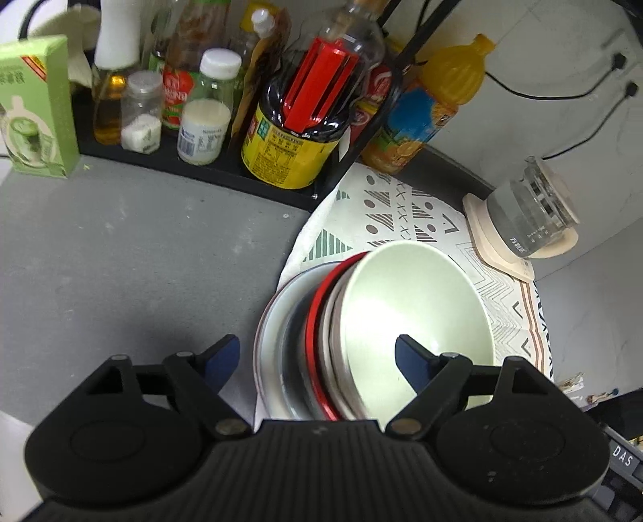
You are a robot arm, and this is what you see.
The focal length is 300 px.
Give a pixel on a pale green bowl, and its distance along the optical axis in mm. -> (414, 321), 250 mm
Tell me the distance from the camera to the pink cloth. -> This photo doesn't show any pink cloth.
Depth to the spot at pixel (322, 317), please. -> 189 mm
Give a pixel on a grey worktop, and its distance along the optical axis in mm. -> (120, 261), 246 mm
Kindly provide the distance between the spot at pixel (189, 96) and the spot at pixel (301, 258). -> 209 mm
